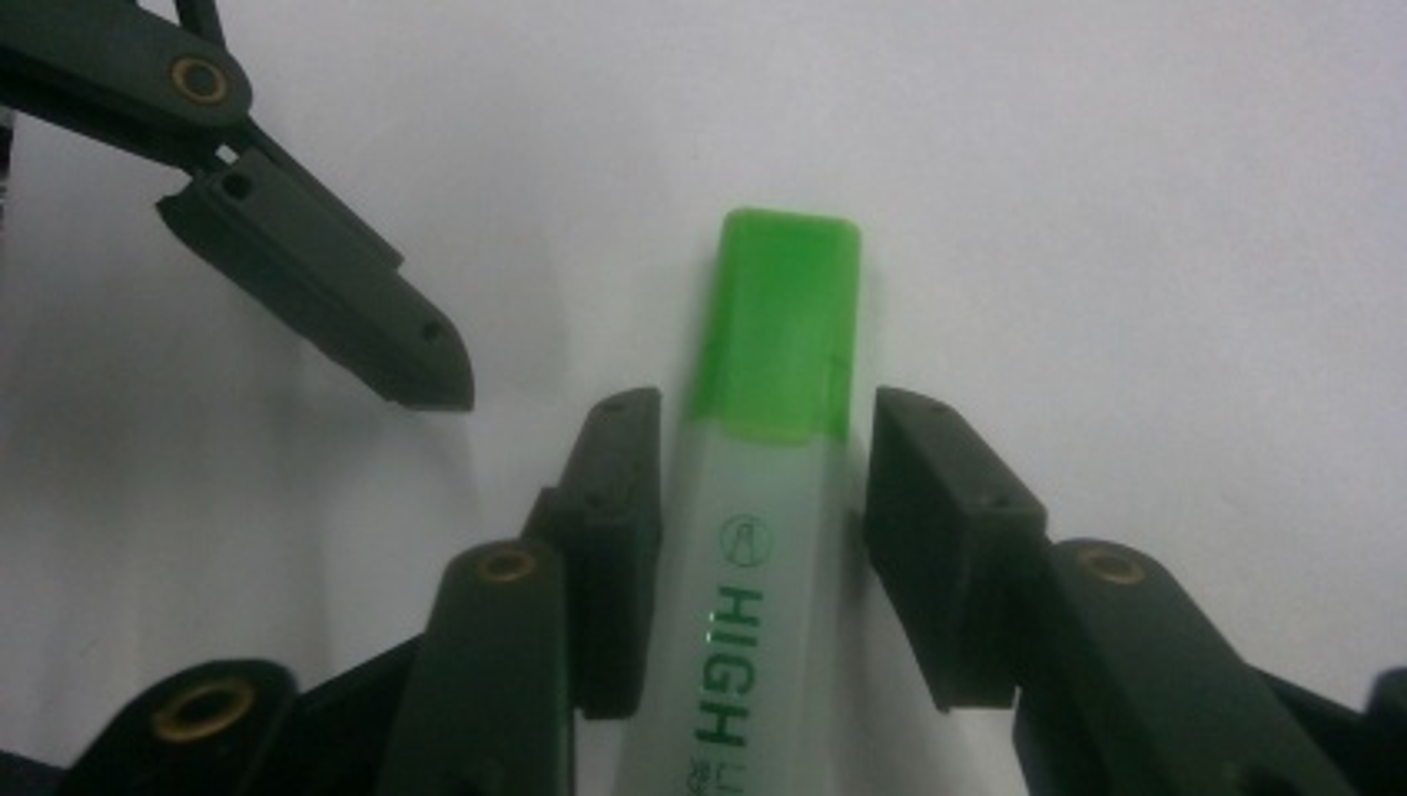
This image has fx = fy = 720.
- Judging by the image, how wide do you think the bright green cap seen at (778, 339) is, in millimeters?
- 19 mm
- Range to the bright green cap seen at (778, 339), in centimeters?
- 10 cm
